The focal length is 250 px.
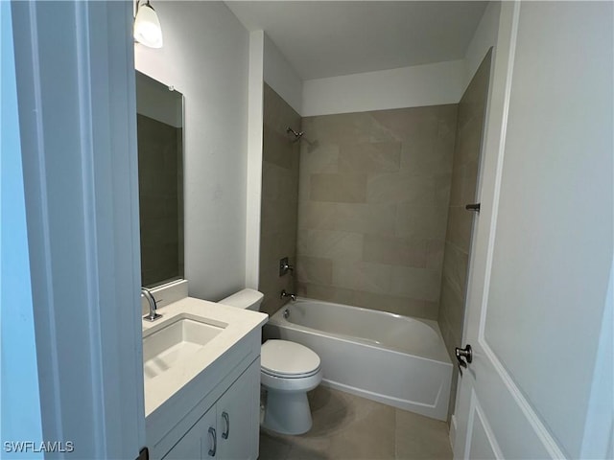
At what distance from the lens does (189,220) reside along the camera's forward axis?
1.45 m

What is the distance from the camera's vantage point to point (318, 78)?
8.00 feet

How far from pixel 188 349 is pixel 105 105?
3.95 ft

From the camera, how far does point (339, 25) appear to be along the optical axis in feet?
5.55

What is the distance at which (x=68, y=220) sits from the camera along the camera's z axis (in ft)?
1.03

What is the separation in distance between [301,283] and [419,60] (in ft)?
7.57

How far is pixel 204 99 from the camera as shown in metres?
1.49

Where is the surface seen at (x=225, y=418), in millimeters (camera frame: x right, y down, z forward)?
(-328, 762, 1016)

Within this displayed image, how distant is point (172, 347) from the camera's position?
122cm

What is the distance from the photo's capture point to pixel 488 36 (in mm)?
1466

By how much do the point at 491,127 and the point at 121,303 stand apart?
3.70 ft

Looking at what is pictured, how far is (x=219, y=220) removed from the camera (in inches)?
66.4

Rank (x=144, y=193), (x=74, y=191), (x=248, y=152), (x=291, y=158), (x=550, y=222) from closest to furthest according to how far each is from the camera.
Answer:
(x=74, y=191) → (x=550, y=222) → (x=144, y=193) → (x=248, y=152) → (x=291, y=158)

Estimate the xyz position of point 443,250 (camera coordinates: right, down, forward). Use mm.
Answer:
(1207, 182, 2219)

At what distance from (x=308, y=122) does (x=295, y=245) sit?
127 cm

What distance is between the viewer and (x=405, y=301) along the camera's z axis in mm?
2383

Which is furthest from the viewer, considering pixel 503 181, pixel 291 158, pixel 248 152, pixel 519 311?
pixel 291 158

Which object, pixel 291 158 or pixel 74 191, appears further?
pixel 291 158

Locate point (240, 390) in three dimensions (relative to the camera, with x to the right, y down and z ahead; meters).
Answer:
(-0.29, 0.71, 1.10)

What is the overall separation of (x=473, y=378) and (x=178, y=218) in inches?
59.2

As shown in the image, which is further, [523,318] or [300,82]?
[300,82]

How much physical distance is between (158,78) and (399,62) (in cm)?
187

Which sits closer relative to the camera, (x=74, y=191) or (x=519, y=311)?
(x=74, y=191)
